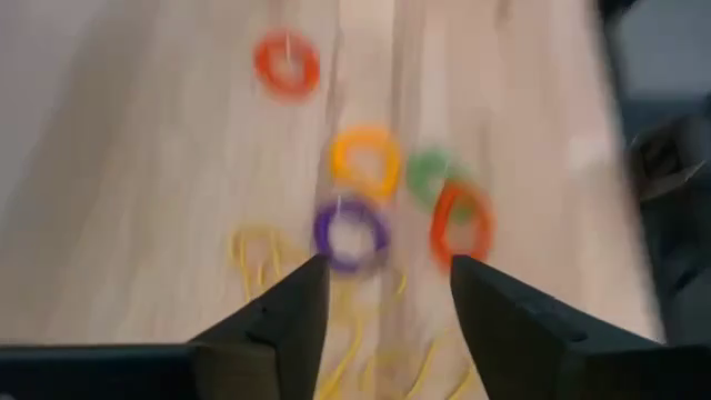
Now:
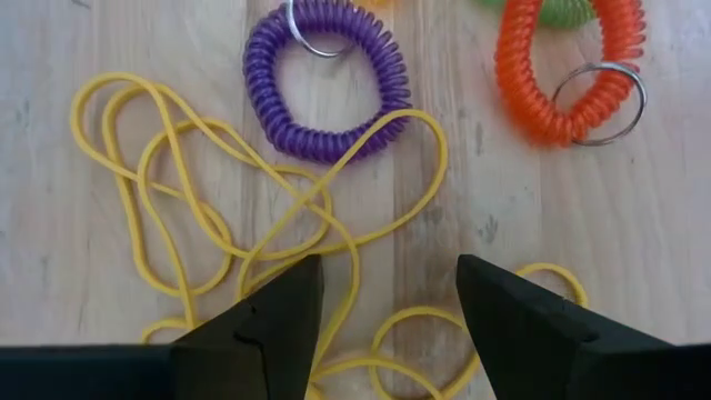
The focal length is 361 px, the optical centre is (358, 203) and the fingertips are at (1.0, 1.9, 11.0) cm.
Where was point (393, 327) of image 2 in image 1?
[378, 362]
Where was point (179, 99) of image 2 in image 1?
[282, 238]
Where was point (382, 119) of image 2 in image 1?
[376, 255]
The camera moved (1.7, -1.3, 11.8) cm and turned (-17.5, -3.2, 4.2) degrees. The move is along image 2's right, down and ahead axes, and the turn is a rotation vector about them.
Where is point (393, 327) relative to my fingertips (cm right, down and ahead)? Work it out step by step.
Same point in image 1: (378, 362)
Lens distortion: small
Corrected for the turn = (378, 362) rotated by (17.5, 3.2, -4.2) degrees = (403, 241)
Disparity in y = 241 - 327 = -86 px
Pixels from centre = 241 - 203 = 38 px
Depth = (focal length * move down - pixels from centre * move ahead) / disparity = (361 * (-1.3) - 38 * 11.8) / (-86) = (-469.3 - 448.4) / (-86) = -917.7 / (-86) = 10.7 cm
Right of the camera = (x - centre x) * depth / focal length = (393 - 358) * 10.7 / 361 = 1.0 cm
Down from the camera = (y - centre y) * depth / focal length = (327 - 203) * 10.7 / 361 = 3.7 cm
Offset = (right, down, depth) - fingertips = (1.0, 3.7, 10.7) - (1.0, 1.9, 11.0) = (0.0, 1.8, -0.3) cm
Between the fingers? maybe
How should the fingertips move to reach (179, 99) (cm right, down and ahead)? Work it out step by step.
Same point in image 1: (282, 238)
Lens distortion: small
Corrected for the turn = (282, 238) rotated by (17.5, 3.2, -4.2) degrees = (301, 132)
Disparity in x = 301 - 179 = 122 px
Pixels from centre = 301 - 358 = -57 px
Depth = (focal length * move right - pixels from centre * move ahead) / disparity = (361 * 1.7 - (-57) * 11.8) / 122 = (613.7 - (-672.6)) / 122 = 1286.3 / 122 = 10.5 cm
Right of the camera = (x - centre x) * depth / focal length = (179 - 358) * 10.5 / 361 = -5.2 cm
Down from the camera = (y - centre y) * depth / focal length = (99 - 203) * 10.5 / 361 = -3.0 cm
Offset = (right, down, depth) - fingertips = (-5.2, -3.0, 10.5) - (1.0, 1.9, 11.0) = (-6.2, -4.9, -0.5) cm
Between the fingers? no
